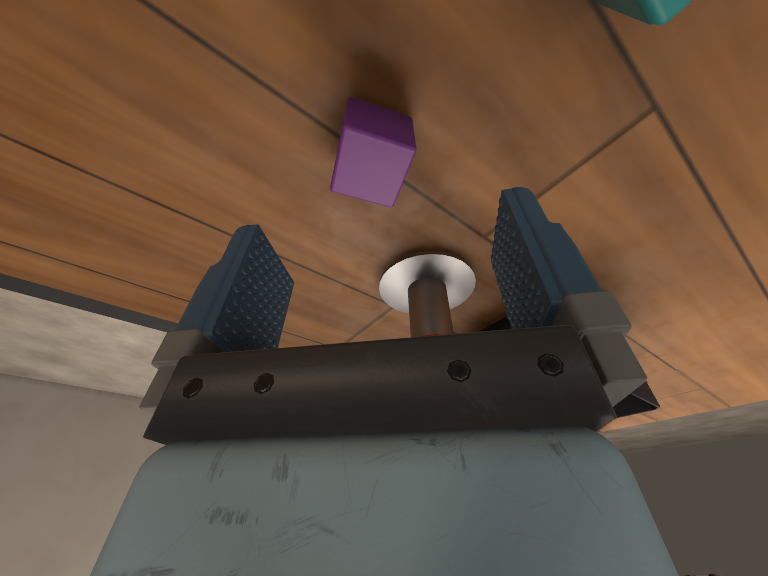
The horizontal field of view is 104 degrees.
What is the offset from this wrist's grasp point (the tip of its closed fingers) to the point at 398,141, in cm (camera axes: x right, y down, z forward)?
(0.8, -5.2, 1.7)

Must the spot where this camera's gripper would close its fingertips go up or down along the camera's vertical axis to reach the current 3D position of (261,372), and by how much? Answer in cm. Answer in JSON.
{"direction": "down", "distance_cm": 3.9}

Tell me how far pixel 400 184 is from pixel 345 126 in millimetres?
41

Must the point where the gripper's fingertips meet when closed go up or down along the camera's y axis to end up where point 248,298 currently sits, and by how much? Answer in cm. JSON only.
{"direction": "down", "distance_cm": 2.3}

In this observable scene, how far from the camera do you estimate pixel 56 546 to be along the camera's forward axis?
85.29 inches

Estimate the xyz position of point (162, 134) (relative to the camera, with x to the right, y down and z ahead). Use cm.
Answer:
(-13.3, -9.2, 18.0)

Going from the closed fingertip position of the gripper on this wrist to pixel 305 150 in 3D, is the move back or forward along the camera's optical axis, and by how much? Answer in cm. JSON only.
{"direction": "forward", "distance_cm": 5.8}

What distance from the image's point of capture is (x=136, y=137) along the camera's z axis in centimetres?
18.1

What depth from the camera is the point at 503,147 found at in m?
0.186

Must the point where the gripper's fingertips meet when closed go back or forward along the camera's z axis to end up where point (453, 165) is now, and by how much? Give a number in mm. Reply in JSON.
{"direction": "forward", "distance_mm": 65}

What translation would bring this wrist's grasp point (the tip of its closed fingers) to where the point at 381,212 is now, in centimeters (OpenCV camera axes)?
(-0.1, -3.7, 9.4)

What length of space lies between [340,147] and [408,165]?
0.036 m

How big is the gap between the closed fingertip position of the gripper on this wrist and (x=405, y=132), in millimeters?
68

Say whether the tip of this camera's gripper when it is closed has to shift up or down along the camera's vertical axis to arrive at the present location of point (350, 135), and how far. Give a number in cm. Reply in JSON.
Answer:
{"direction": "up", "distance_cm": 5.4}

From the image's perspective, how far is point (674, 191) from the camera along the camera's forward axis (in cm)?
21.0

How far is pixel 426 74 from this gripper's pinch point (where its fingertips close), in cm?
9.8

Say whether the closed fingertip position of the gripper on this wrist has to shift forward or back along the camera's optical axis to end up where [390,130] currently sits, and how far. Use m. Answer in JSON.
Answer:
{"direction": "forward", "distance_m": 0.021}

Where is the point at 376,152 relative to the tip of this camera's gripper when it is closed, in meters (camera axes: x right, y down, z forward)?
(-0.003, -0.048, 0.020)

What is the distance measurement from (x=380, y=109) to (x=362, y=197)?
4.8 centimetres

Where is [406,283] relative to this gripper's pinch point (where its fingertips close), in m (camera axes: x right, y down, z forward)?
(0.022, 0.015, 0.143)
